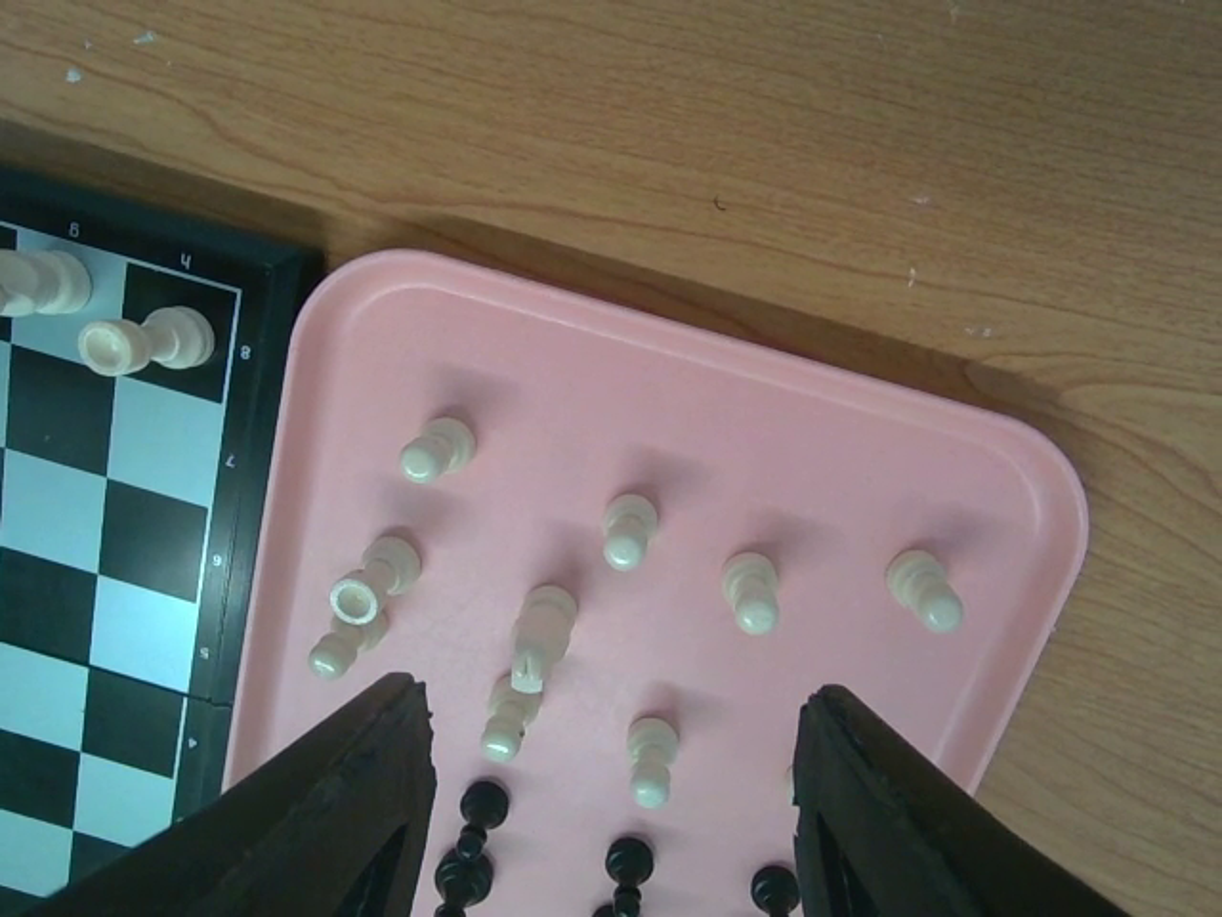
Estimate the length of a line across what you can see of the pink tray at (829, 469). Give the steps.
Real size ~ 22.0 cm
Edge pixels: (262, 538), (993, 745)
Apparent size = sqrt((993 - 262)**2 + (745 - 538)**2) = 760 px
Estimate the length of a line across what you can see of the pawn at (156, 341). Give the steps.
Real size ~ 3.3 cm
Edge pixels: (81, 354), (213, 332)
Apparent size = sqrt((213 - 81)**2 + (354 - 332)**2) = 134 px
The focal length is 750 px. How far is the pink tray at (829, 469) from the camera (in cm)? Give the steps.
Depth = focal length * real size / apparent size = 750 * 22.0 / 760 = 21.7 cm
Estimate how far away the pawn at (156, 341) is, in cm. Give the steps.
Depth = focal length * real size / apparent size = 750 * 3.3 / 134 = 18.5 cm
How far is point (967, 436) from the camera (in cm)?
20.0
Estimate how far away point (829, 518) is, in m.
0.21
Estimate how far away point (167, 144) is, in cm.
20.8
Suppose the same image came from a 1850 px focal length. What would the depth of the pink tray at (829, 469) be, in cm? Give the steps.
Depth = focal length * real size / apparent size = 1850 * 22.0 / 760 = 53.6 cm
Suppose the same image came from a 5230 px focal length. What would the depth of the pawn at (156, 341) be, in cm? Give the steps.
Depth = focal length * real size / apparent size = 5230 * 3.3 / 134 = 128.8 cm
